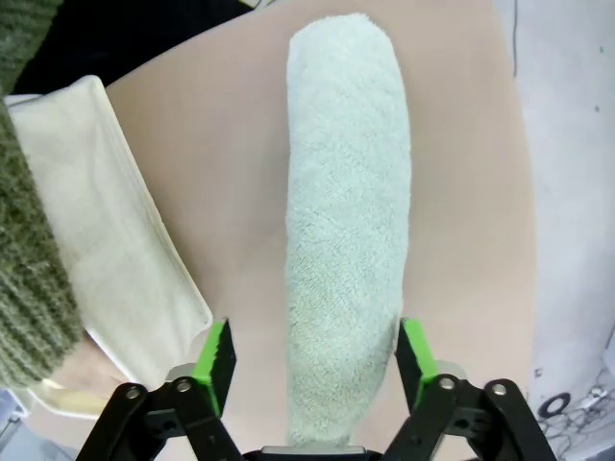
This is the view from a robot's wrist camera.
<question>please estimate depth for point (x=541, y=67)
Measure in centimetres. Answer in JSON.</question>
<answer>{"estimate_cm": 91.9}</answer>
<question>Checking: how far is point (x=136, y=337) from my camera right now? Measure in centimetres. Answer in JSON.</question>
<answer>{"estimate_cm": 23.2}</answer>
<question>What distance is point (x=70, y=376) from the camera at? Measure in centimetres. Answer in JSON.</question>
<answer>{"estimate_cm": 28.9}</answer>
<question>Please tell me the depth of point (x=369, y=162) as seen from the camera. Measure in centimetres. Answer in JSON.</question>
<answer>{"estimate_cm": 15.1}</answer>
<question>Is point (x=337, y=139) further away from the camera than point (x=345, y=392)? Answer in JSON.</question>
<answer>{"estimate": true}</answer>
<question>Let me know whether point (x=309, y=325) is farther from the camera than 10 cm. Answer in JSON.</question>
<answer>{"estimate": true}</answer>
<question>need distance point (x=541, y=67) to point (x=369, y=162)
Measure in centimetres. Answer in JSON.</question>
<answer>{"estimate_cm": 123.8}</answer>
